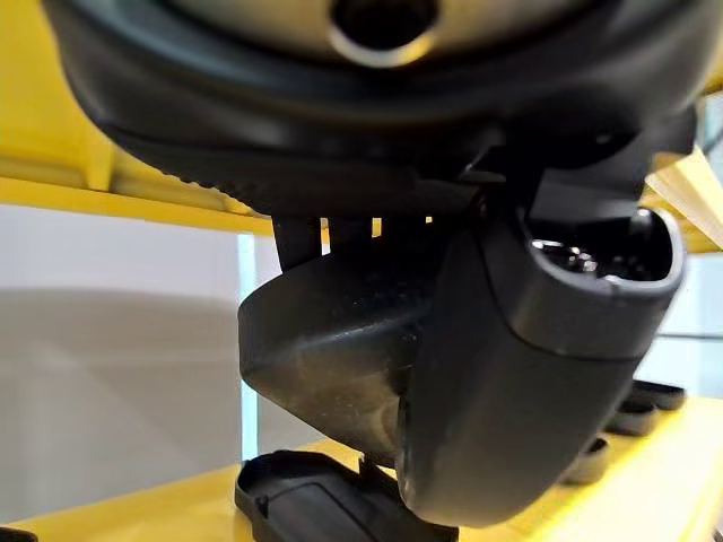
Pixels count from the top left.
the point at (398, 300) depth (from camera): 8.4 cm
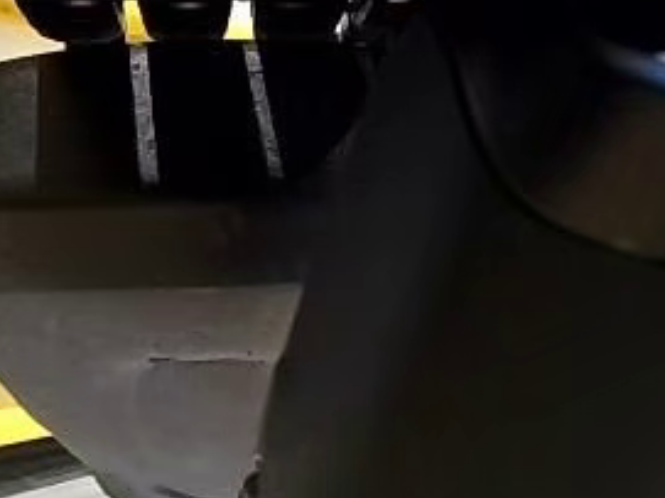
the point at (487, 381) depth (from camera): 7.5 cm
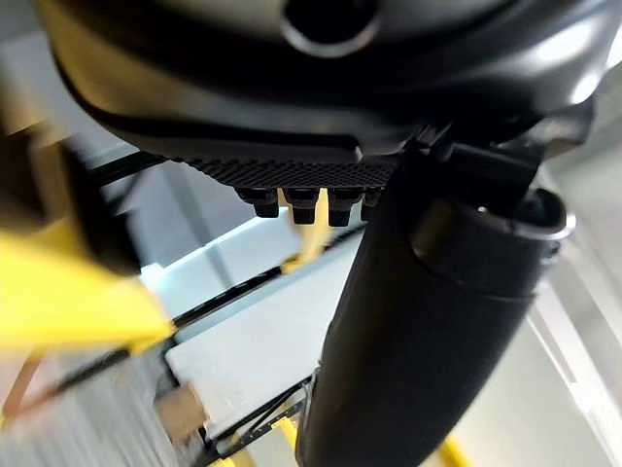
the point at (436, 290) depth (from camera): 6.1 cm
